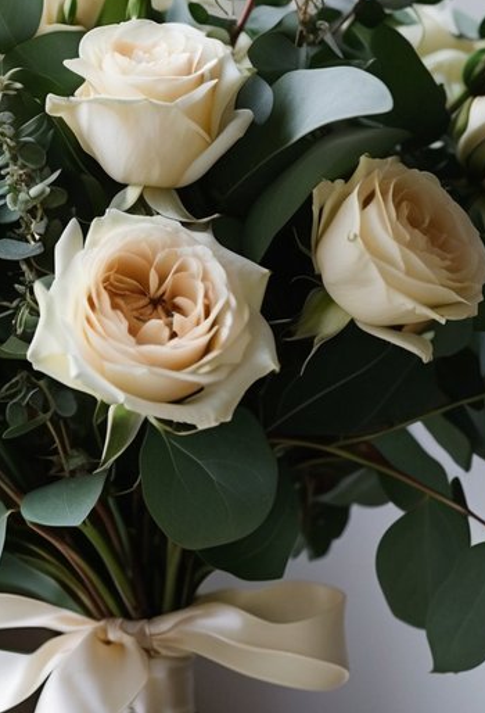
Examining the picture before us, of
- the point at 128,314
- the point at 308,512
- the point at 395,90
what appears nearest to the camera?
the point at 128,314

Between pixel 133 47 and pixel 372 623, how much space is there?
0.84 m

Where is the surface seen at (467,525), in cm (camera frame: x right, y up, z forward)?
(11, -8, 80)

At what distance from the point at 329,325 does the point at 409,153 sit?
0.13 metres

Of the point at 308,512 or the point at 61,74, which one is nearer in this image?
the point at 61,74

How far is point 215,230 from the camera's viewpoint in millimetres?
701

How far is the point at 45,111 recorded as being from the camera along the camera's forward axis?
704 millimetres

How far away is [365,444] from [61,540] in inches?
7.1

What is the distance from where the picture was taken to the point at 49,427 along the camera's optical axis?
72 cm

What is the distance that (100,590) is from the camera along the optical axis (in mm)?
803

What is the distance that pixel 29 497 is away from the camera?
27.7 inches

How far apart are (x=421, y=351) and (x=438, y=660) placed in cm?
18

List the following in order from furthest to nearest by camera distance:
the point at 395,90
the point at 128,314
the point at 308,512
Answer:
1. the point at 308,512
2. the point at 395,90
3. the point at 128,314

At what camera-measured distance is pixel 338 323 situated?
2.30ft

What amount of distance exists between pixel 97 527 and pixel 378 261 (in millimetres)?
209

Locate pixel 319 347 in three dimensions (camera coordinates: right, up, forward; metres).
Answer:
(0.04, 0.00, 0.74)

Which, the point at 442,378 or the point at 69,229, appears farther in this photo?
the point at 442,378

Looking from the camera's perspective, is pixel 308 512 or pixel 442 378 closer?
pixel 442 378

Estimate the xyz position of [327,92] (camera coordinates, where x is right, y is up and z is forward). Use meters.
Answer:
(0.04, 0.11, 0.68)

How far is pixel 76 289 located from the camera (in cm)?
63

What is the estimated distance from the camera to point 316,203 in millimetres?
688

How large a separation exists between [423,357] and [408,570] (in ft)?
0.59

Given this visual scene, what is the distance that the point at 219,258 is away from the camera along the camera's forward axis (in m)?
0.64
